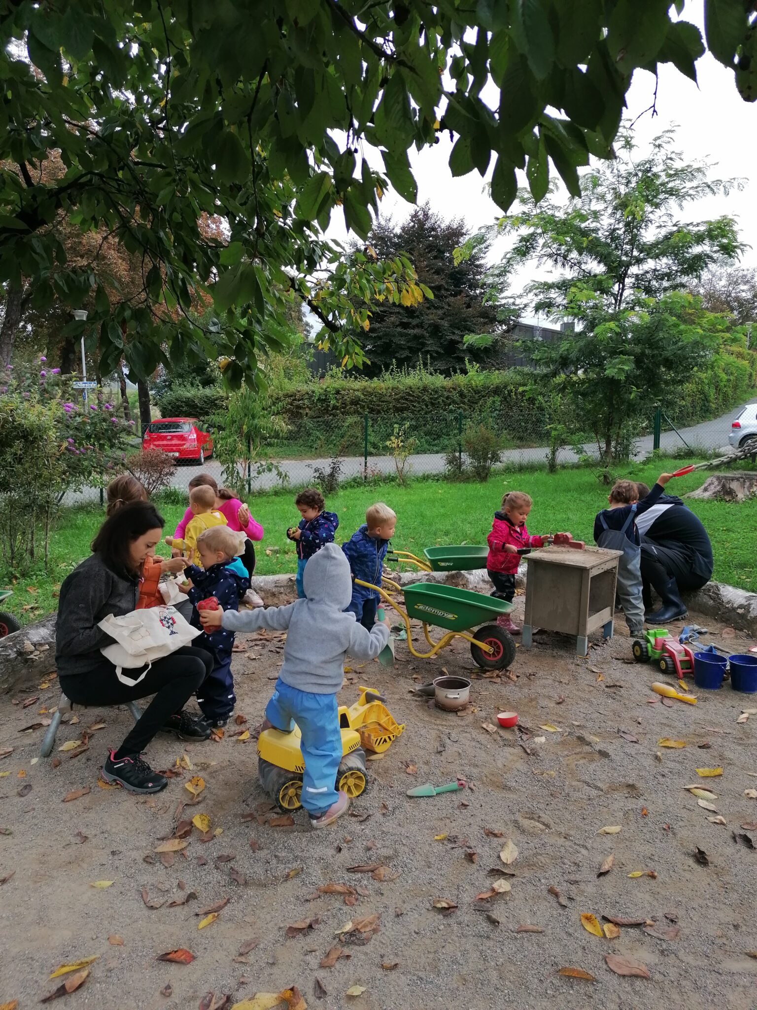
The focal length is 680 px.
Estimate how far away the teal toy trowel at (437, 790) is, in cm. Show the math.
Endpoints: (406, 794), (466, 785)
Actual size ≈ 29.0 cm
Size in pixels = √((466 − 406)² + (794 − 785)²) = 61 px
Distance = focal length × actual size / size in pixels = 680 × 29.0 / 61 = 323.3 cm
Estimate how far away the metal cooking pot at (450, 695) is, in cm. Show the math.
Endpoints: (433, 684), (470, 684)
Actual size ≈ 22.5 cm
Size in pixels = 470 − 433 = 37 px
Distance = focal length × actual size / size in pixels = 680 × 22.5 / 37 = 413.5 cm
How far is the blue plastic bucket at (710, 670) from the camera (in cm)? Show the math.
Endpoints: (710, 651), (710, 689)
Actual size ≈ 24.8 cm
Size in pixels = 689 − 651 = 38 px
Distance = focal length × actual size / size in pixels = 680 × 24.8 / 38 = 443.8 cm
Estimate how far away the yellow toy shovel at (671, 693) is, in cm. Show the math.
Endpoints: (651, 686), (697, 700)
Actual size ≈ 30.8 cm
Size in pixels = √((697 − 651)² + (700 − 686)²) = 48 px
Distance = focal length × actual size / size in pixels = 680 × 30.8 / 48 = 436.3 cm
